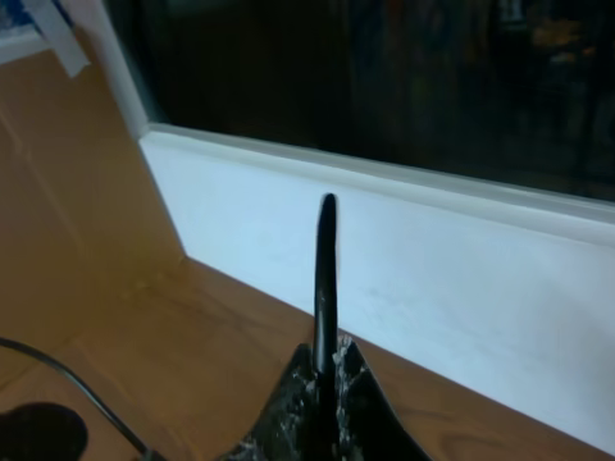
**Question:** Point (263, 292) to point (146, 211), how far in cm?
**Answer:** about 36 centimetres

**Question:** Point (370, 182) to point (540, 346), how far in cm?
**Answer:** about 33 centimetres

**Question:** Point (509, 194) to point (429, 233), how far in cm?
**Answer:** about 12 centimetres

